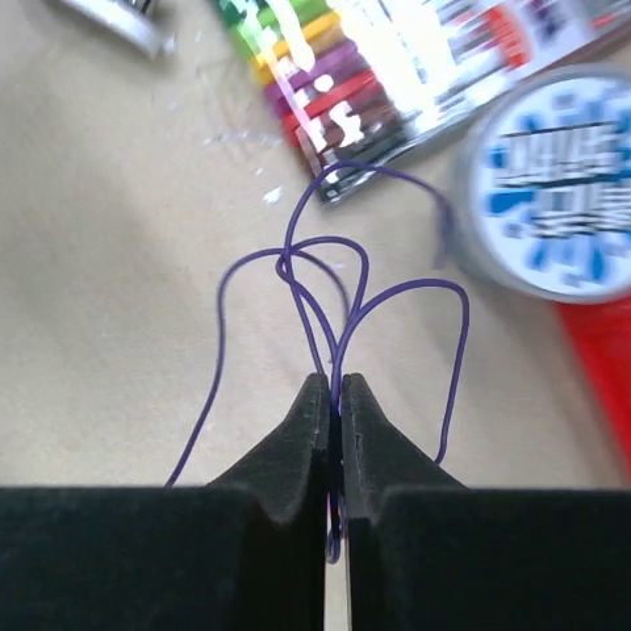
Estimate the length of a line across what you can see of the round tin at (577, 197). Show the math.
True span ≈ 6.3 cm
Edges: (576, 301), (580, 65)
Span in pixels = √((580 − 576)² + (301 − 65)²) = 236 px
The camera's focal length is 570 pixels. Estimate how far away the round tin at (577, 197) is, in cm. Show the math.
Depth = focal length × true span ÷ span in pixels = 570 × 6.3 ÷ 236 = 15.2 cm
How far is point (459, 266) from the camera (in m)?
0.225
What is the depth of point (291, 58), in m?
0.207
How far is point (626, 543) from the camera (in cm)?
3.2
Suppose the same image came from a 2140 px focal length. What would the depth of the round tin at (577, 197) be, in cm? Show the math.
Depth = focal length × true span ÷ span in pixels = 2140 × 6.3 ÷ 236 = 57.1 cm
